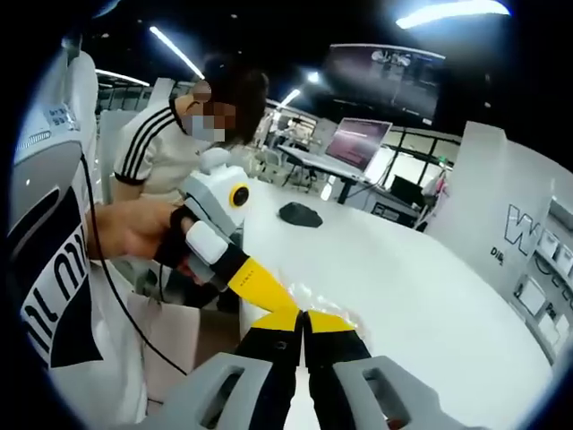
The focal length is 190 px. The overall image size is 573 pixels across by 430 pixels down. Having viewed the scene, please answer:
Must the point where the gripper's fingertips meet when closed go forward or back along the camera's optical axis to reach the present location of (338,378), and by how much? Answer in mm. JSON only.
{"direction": "back", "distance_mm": 81}

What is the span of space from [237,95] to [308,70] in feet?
13.467

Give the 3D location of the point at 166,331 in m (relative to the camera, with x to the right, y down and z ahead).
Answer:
(-0.212, 0.177, 0.215)

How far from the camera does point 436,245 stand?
0.868m

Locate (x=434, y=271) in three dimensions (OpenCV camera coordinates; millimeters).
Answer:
(420, 151, 454)

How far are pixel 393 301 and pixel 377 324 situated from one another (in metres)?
0.080

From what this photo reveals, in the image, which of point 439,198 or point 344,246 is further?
point 439,198

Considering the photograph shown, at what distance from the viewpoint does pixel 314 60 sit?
2738mm

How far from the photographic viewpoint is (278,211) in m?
0.414

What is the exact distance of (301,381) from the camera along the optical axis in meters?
0.118

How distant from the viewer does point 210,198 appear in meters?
0.139

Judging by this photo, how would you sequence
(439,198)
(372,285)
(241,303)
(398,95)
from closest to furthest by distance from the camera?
(241,303) → (372,285) → (398,95) → (439,198)

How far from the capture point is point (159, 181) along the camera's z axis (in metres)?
0.435

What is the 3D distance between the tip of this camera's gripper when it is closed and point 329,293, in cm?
12.0

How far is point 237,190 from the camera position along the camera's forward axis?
159 mm

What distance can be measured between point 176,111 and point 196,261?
473 mm

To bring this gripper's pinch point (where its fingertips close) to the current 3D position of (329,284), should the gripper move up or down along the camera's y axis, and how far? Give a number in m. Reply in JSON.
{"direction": "down", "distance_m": 0.033}

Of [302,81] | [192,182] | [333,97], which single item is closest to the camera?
[192,182]

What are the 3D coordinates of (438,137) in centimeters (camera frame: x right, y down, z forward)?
(297.4, -179.6, 286.7)

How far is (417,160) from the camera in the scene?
11.123 ft

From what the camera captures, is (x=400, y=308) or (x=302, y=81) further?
(x=302, y=81)

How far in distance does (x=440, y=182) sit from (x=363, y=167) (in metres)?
2.347

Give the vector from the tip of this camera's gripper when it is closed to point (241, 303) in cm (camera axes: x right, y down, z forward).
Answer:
(-7.0, 3.0, 5.3)

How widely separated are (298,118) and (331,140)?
4639 millimetres

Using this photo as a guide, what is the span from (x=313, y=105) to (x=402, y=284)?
5621mm

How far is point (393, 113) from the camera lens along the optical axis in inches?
22.02

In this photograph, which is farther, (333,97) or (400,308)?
(333,97)
